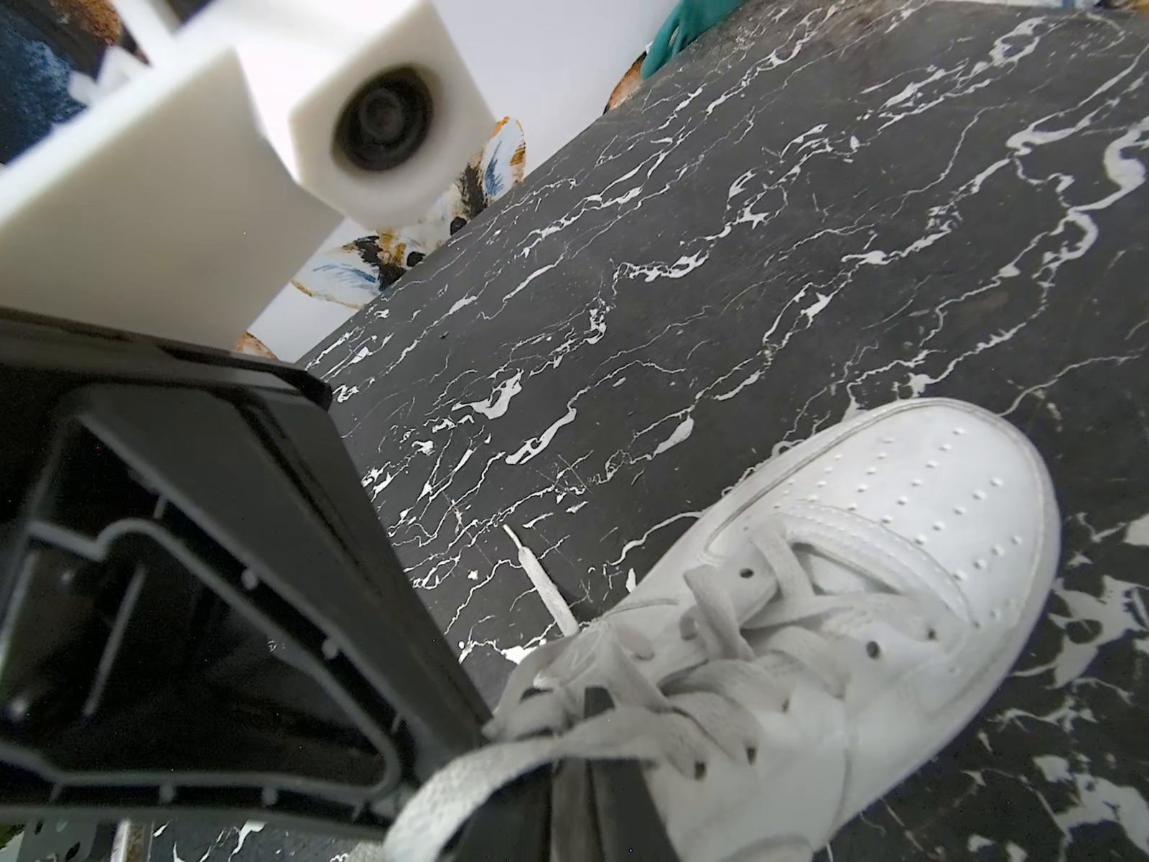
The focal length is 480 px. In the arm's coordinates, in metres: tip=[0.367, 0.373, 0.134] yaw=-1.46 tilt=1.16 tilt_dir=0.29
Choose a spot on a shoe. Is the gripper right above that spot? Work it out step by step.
Shoe: at (819, 636)
Where the gripper would land: (569, 712)
Error right in the image ≈ 0.050 m
Error up in the image ≈ 0.018 m
Image right, in the arm's axes = (cos(yaw), sin(yaw)) = (cos(-1.46), sin(-1.46)) = (0.111, -0.994)
Image up, in the arm's axes = (-sin(yaw), cos(yaw)) = (0.994, 0.111)
Move = error right × image right + error up × image up = 0.050 × (0.111, -0.994) + 0.018 × (0.994, 0.111) = (0.023, -0.048) m
New position = tip + move = (0.367, 0.373) + (0.023, -0.048) = (0.390, 0.325) m
Length of the move = √(0.023² + (-0.048)²) = 0.053 m
Lined up (within 0.02 m)? 0.053 ≥ 0.02, so no
